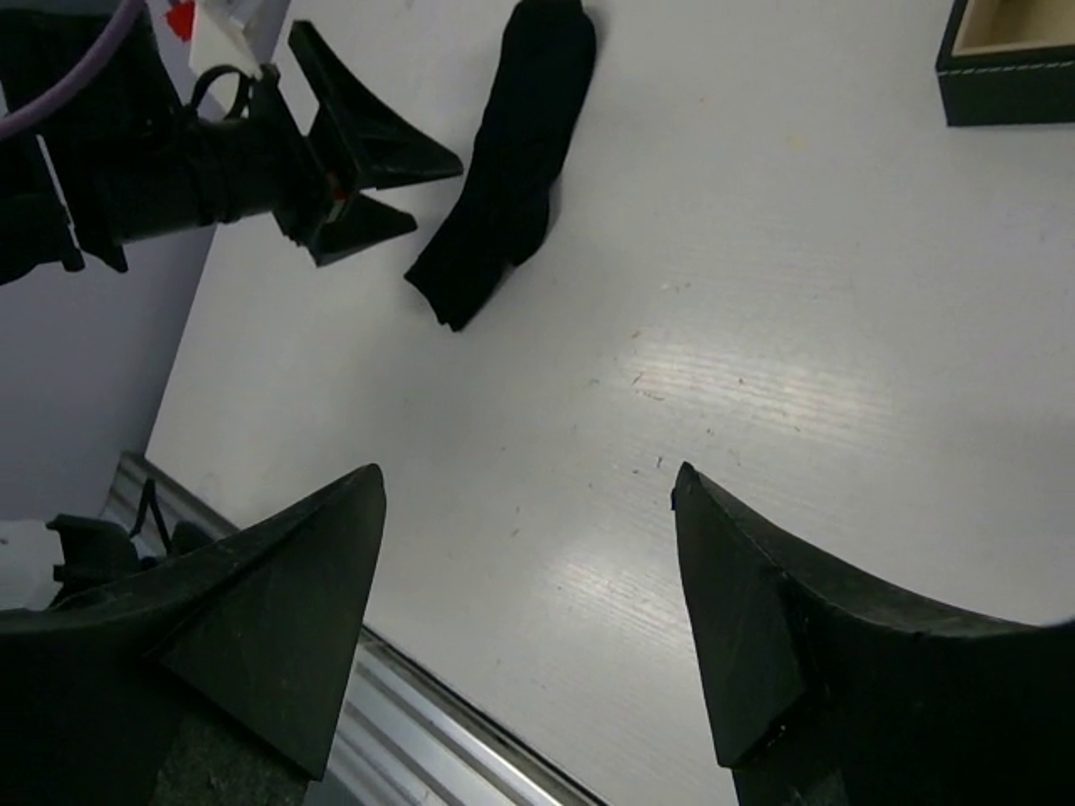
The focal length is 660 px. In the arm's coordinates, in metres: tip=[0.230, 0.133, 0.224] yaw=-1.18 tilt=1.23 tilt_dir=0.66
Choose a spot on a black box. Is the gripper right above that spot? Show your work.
Black box: pixel (1005, 62)
Spot straight below the gripper: (816, 532)
Error right in the image ≈ 0.107 m
Error up in the image ≈ 0.183 m
Image right, in the arm's axes = (cos(yaw), sin(yaw)) = (cos(-1.18), sin(-1.18)) = (0.381, -0.925)
Image up, in the arm's axes = (-sin(yaw), cos(yaw)) = (0.925, 0.381)
Move = error right × image right + error up × image up = 0.107 × (0.381, -0.925) + 0.183 × (0.925, 0.381) = (0.210, -0.029) m
Target = tip + move = (0.230, 0.133) + (0.210, -0.029) = (0.440, 0.104) m
Length of the move = √(0.210² + (-0.029)²) = 0.212 m
Lined up (within 0.02 m)? 0.212 ≥ 0.02, so no
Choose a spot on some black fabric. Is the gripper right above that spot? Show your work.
Black fabric: pixel (494, 227)
Spot straight below the gripper: (816, 532)
Error right in the image ≈ -0.202 m
Error up in the image ≈ 0.225 m
Image right, in the arm's axes = (cos(yaw), sin(yaw)) = (cos(-1.18), sin(-1.18)) = (0.381, -0.925)
Image up, in the arm's axes = (-sin(yaw), cos(yaw)) = (0.925, 0.381)
Move = error right × image right + error up × image up = -0.202 × (0.381, -0.925) + 0.225 × (0.925, 0.381) = (0.131, 0.273) m
Target = tip + move = (0.230, 0.133) + (0.131, 0.273) = (0.361, 0.406) m
Length of the move = √(0.131² + 0.273²) = 0.303 m
Lined up (within 0.02 m)? 0.303 ≥ 0.02, so no
